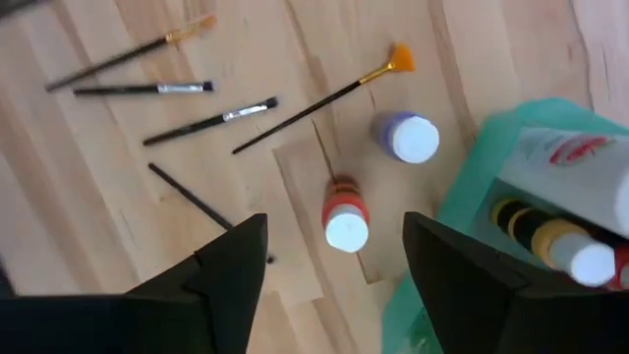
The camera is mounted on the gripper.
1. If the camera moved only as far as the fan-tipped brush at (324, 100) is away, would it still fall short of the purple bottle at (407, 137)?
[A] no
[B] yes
[A] no
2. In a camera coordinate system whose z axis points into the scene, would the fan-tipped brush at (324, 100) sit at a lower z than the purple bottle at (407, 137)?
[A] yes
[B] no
[B] no
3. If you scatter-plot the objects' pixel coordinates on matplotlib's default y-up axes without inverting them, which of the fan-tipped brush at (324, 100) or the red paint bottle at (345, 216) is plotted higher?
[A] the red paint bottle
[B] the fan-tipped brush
[A] the red paint bottle
